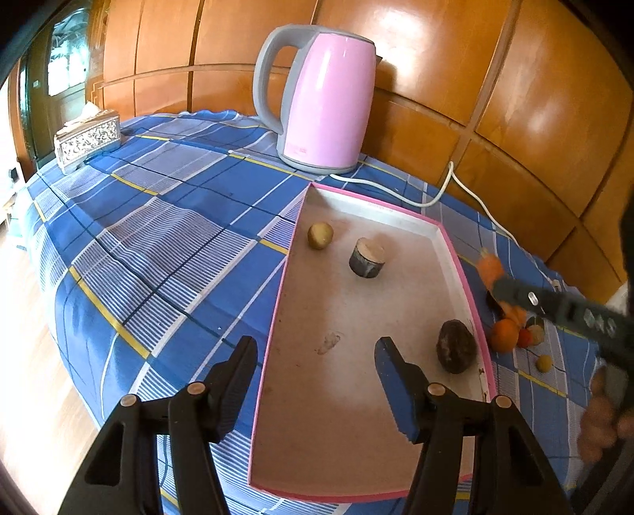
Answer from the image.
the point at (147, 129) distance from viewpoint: 44.1cm
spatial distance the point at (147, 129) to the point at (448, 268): 73.1cm
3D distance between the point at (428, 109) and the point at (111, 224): 57.3cm
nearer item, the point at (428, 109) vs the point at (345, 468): the point at (345, 468)
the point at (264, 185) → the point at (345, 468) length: 33.0cm
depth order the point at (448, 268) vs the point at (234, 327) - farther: the point at (448, 268)
